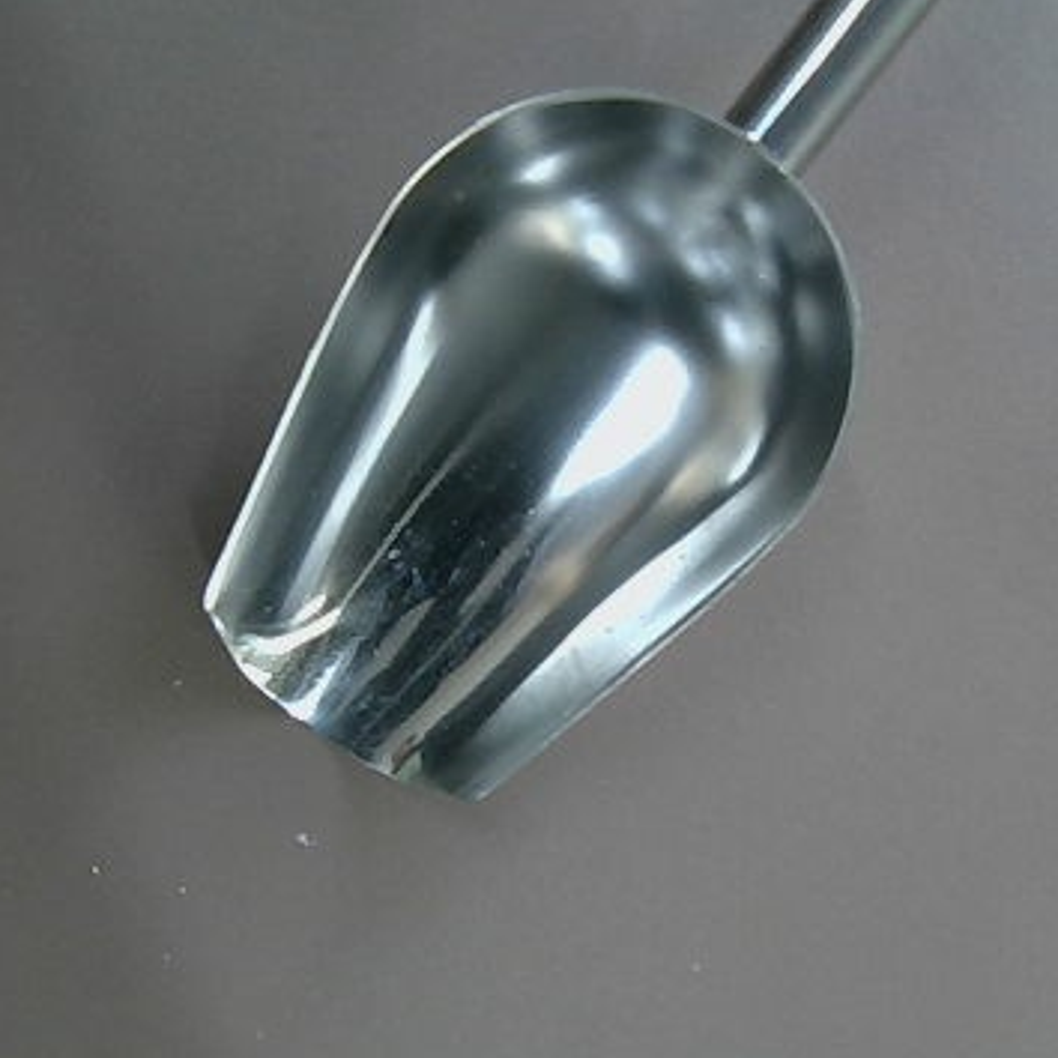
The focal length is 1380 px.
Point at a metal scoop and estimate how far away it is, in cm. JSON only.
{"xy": [533, 539], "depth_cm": 27.6}
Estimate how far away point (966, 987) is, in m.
0.322
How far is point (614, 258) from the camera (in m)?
0.267
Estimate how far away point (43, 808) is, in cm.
29.2
